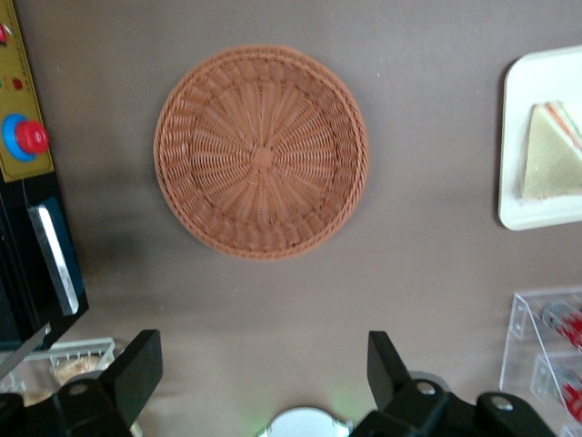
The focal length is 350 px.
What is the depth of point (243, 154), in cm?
51.6
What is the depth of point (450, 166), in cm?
55.0
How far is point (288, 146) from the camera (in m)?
0.513
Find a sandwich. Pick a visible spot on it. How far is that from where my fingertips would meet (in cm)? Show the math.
Where the fingertips would meet: pixel (267, 336), depth ≈ 16.3 cm
Sandwich: pixel (550, 150), depth ≈ 54.2 cm
Ahead = object depth − fingertip depth = 54.2 − 16.3 = 37.9 cm
Right of the fingertips ≈ 41.0 cm
Down from the fingertips ≈ -16.5 cm
Distance = √(ahead² + right² + down²) = √(37.9² + 41.0² + (-16.5)²) = 58.2 cm
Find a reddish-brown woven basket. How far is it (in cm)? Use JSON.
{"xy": [261, 152], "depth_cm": 51.4}
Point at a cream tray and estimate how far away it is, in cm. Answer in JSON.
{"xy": [518, 137], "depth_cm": 53.3}
